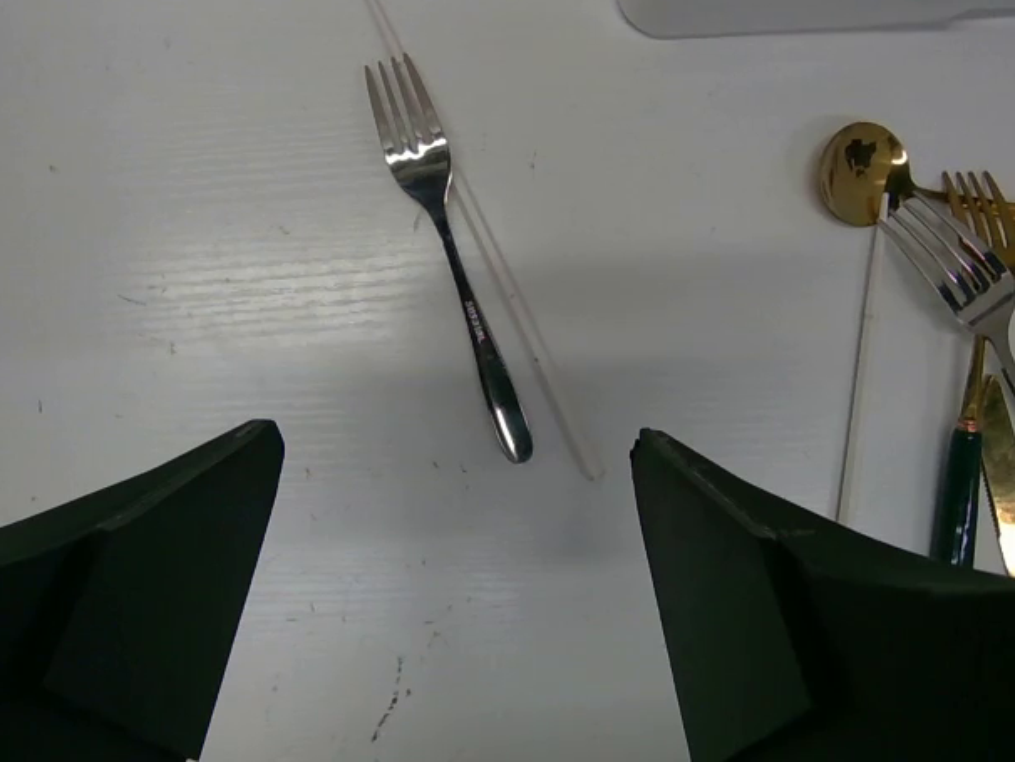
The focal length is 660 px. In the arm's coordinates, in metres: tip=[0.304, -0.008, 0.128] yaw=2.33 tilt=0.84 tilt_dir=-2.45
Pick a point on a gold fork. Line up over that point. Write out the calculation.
Gold fork: pixel (957, 503)
Where the gripper would land: (444, 393)
Gap right in the picture ~ 0.220 m
Gap up in the picture ~ -0.047 m
Picture right, in the arm's axes = (cos(yaw), sin(yaw)) = (cos(2.33), sin(2.33)) = (-0.688, 0.725)
Picture up, in the arm's axes = (-sin(yaw), cos(yaw)) = (-0.725, -0.688)
Move = gap right * picture right + gap up * picture up = 0.220 * (-0.688, 0.725) + (-0.047) * (-0.725, -0.688) = (-0.117, 0.192) m
Goal = tip + move = (0.304, -0.008) + (-0.117, 0.192) = (0.187, 0.184) m
Distance to move = sqrt((-0.117)**2 + 0.192**2) = 0.225 m
Lined up before moving (within 0.02 m)? 0.225 >= 0.02, so no
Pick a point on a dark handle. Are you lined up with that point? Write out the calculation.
Dark handle: pixel (506, 414)
Where the gripper would land: (444, 393)
Gap right in the picture ~ 0.025 m
Gap up in the picture ~ -0.009 m
Picture right, in the arm's axes = (cos(yaw), sin(yaw)) = (cos(2.33), sin(2.33)) = (-0.688, 0.725)
Picture up, in the arm's axes = (-sin(yaw), cos(yaw)) = (-0.725, -0.688)
Move = gap right * picture right + gap up * picture up = 0.025 * (-0.688, 0.725) + (-0.009) * (-0.725, -0.688) = (-0.011, 0.024) m
Goal = tip + move = (0.304, -0.008) + (-0.011, 0.024) = (0.293, 0.016) m
Distance to move = sqrt((-0.011)**2 + 0.024**2) = 0.026 m
Lined up (within 0.02 m)? 0.026 >= 0.02, so no
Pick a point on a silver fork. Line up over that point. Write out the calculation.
Silver fork: pixel (409, 129)
Where the gripper would land: (444, 393)
Gap right in the picture ~ -0.014 m
Gap up in the picture ~ 0.103 m
Picture right, in the arm's axes = (cos(yaw), sin(yaw)) = (cos(2.33), sin(2.33)) = (-0.688, 0.725)
Picture up, in the arm's axes = (-sin(yaw), cos(yaw)) = (-0.725, -0.688)
Move = gap right * picture right + gap up * picture up = -0.014 * (-0.688, 0.725) + 0.103 * (-0.725, -0.688) = (-0.065, -0.081) m
Goal = tip + move = (0.304, -0.008) + (-0.065, -0.081) = (0.239, -0.089) m
Distance to move = sqrt((-0.065)**2 + (-0.081)**2) = 0.104 m
Lined up before moving (within 0.02 m)? 0.104 >= 0.02, so no
